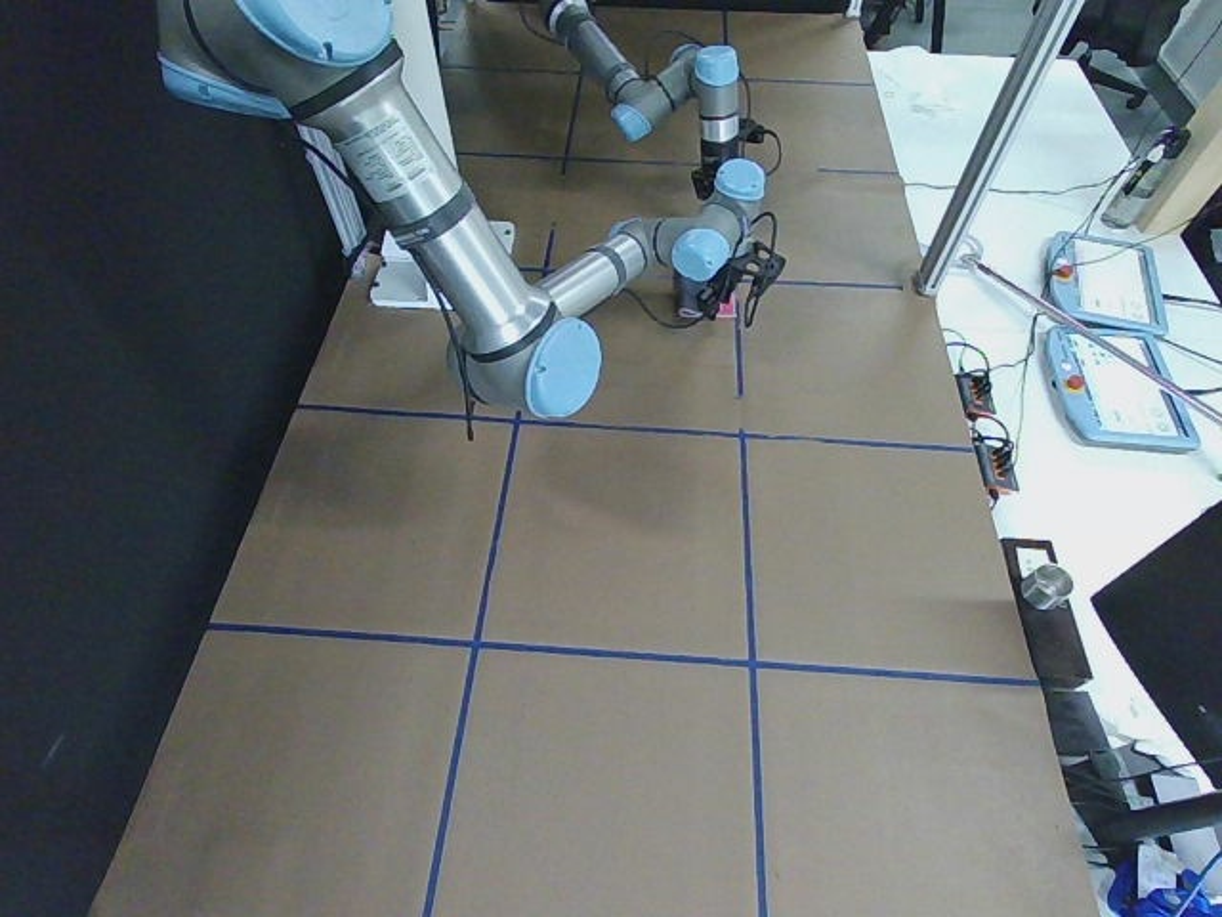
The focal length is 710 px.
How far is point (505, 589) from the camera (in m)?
1.07
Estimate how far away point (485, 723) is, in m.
0.96
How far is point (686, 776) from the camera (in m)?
0.92
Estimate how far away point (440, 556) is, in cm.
109.9
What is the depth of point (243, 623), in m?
1.04
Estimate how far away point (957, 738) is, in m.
0.94
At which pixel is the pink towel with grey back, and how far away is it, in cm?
(730, 308), 139.7 cm
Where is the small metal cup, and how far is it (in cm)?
(1049, 587), 107.9 cm
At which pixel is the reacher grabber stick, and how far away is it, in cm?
(970, 251), 164.9 cm
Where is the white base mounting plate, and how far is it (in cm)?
(394, 281), 142.4 cm
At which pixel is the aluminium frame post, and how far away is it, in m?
(1045, 37), 1.026 m
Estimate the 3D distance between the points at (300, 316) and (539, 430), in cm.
61.9
